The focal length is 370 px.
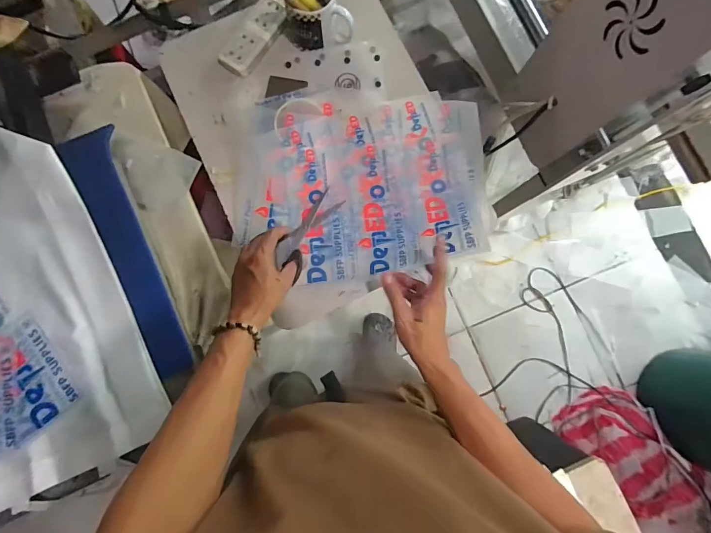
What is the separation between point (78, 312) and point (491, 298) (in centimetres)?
121.2

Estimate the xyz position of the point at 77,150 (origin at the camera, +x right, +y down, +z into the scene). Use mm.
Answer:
(-353, -148, 450)

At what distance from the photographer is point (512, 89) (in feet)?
2.11

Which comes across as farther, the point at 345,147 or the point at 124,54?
the point at 124,54

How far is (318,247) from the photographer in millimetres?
601

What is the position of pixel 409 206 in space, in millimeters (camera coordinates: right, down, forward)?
(88, -101, 605)

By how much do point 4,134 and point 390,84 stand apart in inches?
21.53

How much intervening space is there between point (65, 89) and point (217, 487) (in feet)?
2.21

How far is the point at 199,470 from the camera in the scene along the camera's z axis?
0.36 metres

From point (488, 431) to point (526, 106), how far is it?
0.50 metres

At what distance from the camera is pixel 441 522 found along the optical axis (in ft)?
0.94

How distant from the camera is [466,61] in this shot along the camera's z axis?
103.6 centimetres

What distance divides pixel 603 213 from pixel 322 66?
1241 millimetres

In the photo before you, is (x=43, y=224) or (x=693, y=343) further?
(x=693, y=343)

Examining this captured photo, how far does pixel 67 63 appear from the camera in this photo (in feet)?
2.04

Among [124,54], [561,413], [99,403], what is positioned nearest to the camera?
[99,403]

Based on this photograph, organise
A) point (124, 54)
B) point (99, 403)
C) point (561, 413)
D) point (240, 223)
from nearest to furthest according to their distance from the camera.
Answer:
point (99, 403) → point (240, 223) → point (124, 54) → point (561, 413)

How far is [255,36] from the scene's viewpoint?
23.90 inches

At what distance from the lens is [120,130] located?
23.16 inches

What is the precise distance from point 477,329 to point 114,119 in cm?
119.3

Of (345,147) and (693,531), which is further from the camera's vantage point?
(693,531)

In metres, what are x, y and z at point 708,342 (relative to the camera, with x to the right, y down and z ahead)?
(1.216, 0.256, 1.315)

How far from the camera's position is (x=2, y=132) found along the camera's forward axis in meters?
0.43
